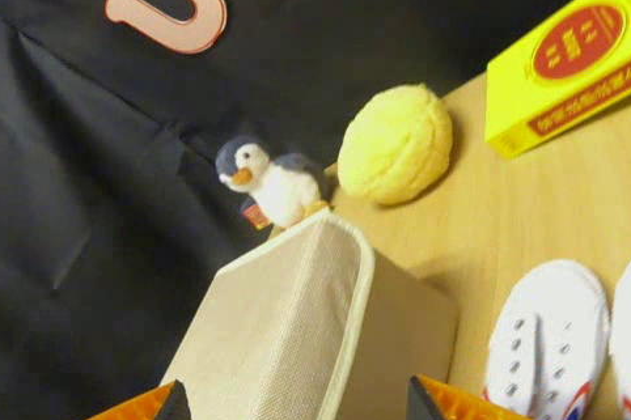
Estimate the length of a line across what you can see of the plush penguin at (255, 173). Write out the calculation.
True size ~ 19.0 cm
Edges: (218, 156), (324, 207)
Apparent size = sqrt((324 - 218)**2 + (207 - 156)**2) = 118 px
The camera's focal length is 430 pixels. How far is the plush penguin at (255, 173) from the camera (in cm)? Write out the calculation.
Depth = focal length * true size / apparent size = 430 * 19.0 / 118 = 69.2 cm
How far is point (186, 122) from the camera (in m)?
1.200
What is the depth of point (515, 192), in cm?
36.9
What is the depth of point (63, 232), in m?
1.104
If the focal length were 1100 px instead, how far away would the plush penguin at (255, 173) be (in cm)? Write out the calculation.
Depth = focal length * true size / apparent size = 1100 * 19.0 / 118 = 177.1 cm
